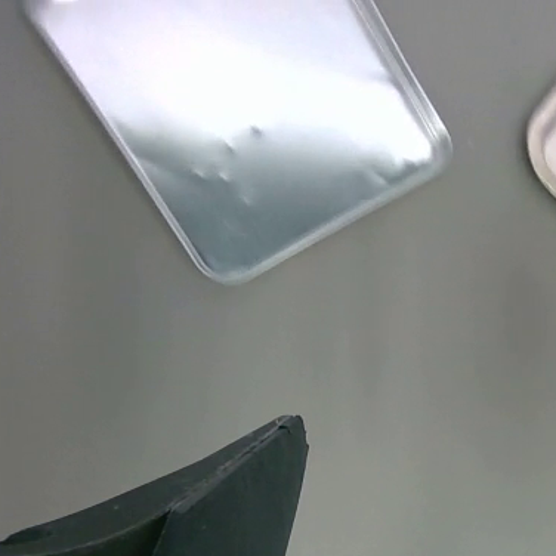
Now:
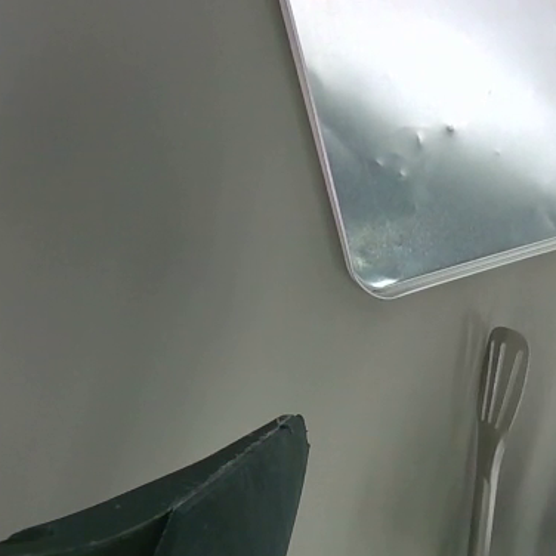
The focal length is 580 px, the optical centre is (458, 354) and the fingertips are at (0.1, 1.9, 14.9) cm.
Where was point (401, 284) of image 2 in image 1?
[254, 267]
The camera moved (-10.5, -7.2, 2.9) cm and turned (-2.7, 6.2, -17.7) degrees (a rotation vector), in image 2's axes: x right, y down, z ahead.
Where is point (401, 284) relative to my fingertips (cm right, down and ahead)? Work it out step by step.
Same point in image 1: (254, 267)
Lens distortion: small
Without the rotation = (254, 267) rotated by (2.7, -6.2, 17.7) degrees = (222, 164)
Shift in x = 222 - 401 = -179 px
Pixels from centre = 222 - 458 = -236 px
Depth = (focal length * move right - pixels from centre * move ahead) / shift = (580 * (-10.5) - (-236) * 2.9) / (-179) = (-6090 - (-684.4)) / (-179) = -5405.6 / (-179) = 30.2 cm
Right of the camera = (x - centre x) * depth / focal length = (401 - 458) * 30.2 / 580 = -3.0 cm
Down from the camera = (y - centre y) * depth / focal length = (284 - 354) * 30.2 / 580 = -3.6 cm
Offset = (right, down, depth) - fingertips = (-3.0, -3.6, 30.2) - (0.1, 1.9, 14.9) = (-3.1, -5.5, 15.3) cm
Between the fingers? no
